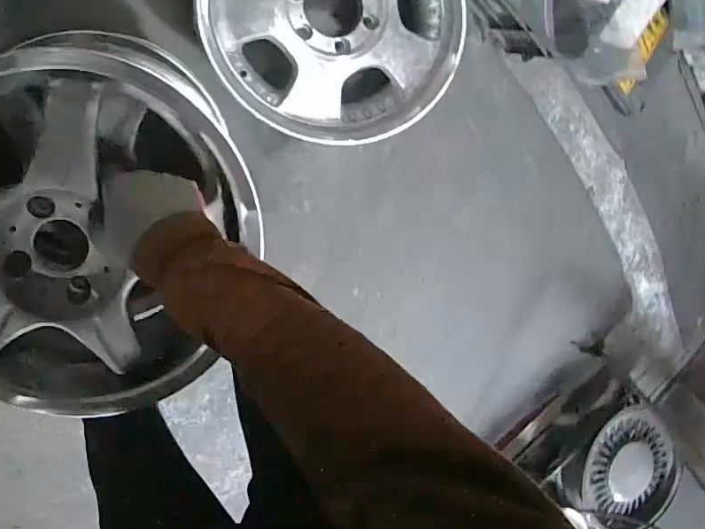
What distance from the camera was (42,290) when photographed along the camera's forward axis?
19.57 inches

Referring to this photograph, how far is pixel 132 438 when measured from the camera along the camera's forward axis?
68.9cm

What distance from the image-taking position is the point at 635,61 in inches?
41.83

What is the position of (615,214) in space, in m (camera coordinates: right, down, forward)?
(0.695, -0.121, 1.289)

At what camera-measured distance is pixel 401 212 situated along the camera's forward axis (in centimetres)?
117.0

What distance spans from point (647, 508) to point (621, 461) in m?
0.16

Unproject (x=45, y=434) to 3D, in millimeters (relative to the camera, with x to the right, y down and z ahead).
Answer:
(-752, 445, 1167)

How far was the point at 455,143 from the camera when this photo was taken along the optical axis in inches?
44.91

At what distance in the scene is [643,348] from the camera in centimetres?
150.2

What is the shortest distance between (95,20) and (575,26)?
90.9cm

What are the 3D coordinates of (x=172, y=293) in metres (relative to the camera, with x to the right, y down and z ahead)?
(-0.139, 0.023, 0.406)

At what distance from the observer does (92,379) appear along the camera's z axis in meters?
0.55

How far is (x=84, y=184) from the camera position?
44.4 centimetres

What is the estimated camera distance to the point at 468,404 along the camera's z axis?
1.41 m
